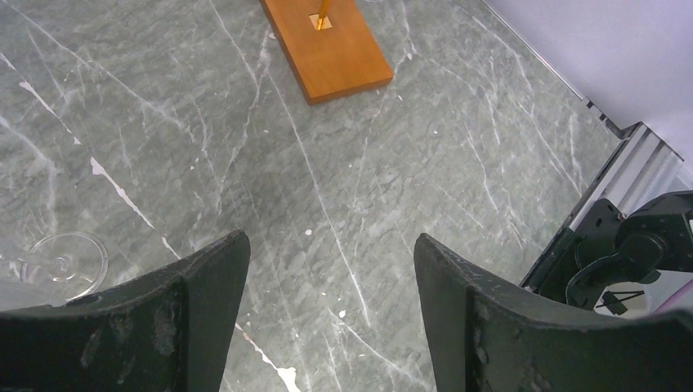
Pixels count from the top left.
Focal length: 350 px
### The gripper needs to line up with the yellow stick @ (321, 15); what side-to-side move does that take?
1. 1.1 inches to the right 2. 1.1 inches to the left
2

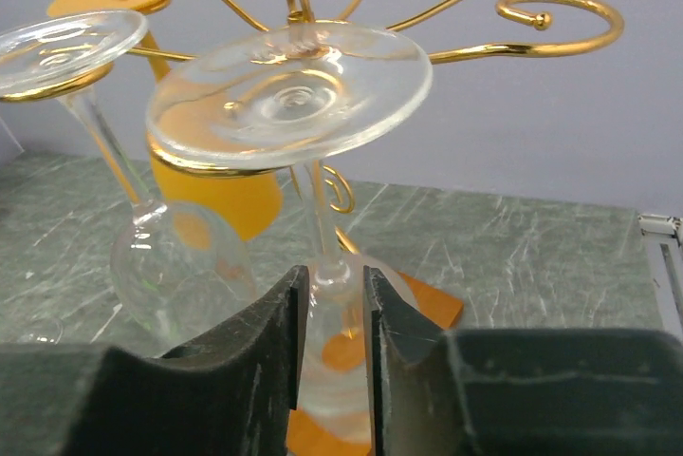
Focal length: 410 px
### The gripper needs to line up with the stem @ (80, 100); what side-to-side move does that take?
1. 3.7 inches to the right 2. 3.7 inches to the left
2

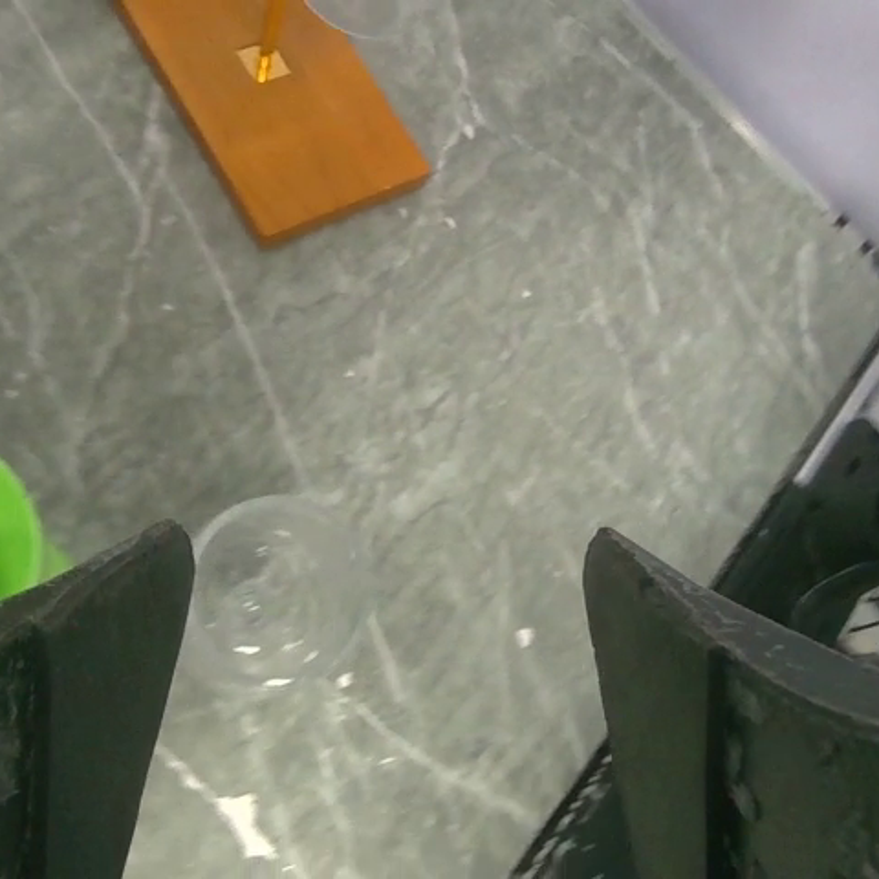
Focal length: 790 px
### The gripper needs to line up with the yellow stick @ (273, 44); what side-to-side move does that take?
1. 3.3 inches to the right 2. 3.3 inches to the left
2

